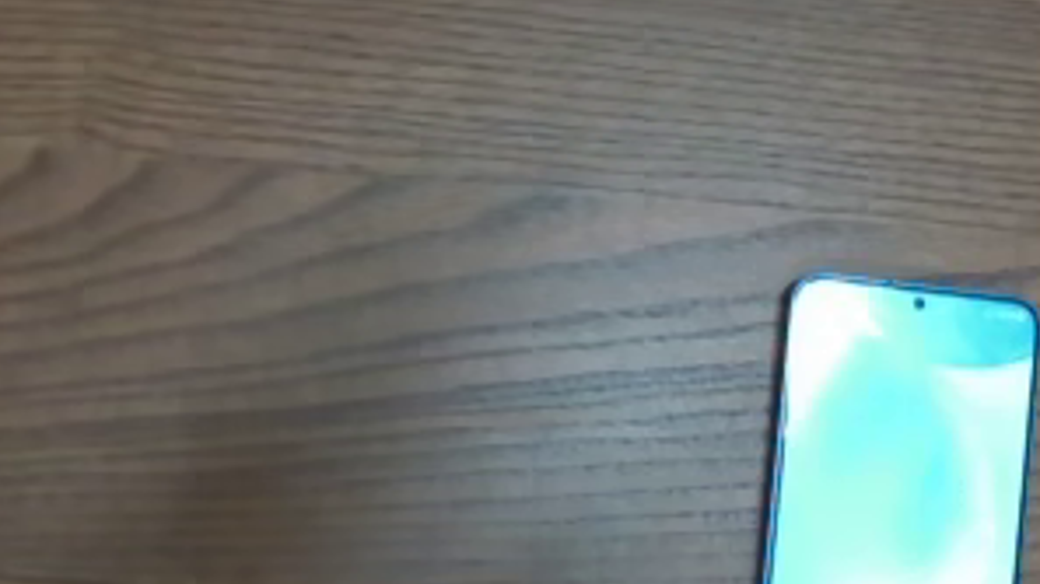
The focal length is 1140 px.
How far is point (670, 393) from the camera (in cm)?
33.2
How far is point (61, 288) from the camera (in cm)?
31.8
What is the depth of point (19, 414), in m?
0.316
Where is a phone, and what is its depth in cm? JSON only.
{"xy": [908, 361], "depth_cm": 32.9}
